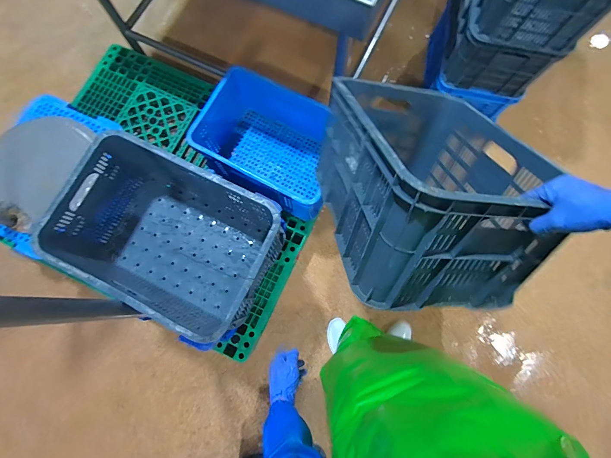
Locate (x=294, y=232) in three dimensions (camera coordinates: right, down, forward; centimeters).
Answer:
(-4.3, 1.3, 128.5)

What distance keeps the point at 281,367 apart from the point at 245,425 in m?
0.877

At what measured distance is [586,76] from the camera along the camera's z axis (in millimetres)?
1662

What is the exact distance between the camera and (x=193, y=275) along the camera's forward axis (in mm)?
970

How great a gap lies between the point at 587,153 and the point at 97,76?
2418mm

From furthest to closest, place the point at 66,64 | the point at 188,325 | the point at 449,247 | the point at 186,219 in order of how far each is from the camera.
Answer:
the point at 66,64 → the point at 186,219 → the point at 188,325 → the point at 449,247

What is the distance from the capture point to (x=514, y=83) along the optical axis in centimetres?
126.9

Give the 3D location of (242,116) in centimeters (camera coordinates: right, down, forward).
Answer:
(-26.3, -47.4, 132.6)

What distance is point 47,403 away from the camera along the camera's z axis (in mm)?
1252

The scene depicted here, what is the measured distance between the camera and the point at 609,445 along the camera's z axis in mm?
1264

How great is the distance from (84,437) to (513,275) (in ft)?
5.180

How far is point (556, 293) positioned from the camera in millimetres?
1407

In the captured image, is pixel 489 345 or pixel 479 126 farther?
pixel 489 345

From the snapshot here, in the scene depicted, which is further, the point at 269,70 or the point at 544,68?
the point at 269,70

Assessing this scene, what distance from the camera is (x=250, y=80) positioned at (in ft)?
3.887

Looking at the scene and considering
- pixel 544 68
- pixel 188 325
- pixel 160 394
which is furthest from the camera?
pixel 160 394

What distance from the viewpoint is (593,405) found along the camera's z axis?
51.55 inches

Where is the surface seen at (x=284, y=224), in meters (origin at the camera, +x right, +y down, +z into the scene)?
(-0.084, -0.020, 1.272)

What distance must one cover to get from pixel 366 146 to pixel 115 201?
831mm

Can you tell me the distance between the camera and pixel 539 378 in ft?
4.440

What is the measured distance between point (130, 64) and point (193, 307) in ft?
3.931

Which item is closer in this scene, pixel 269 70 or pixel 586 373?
pixel 586 373

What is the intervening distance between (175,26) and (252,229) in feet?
4.531
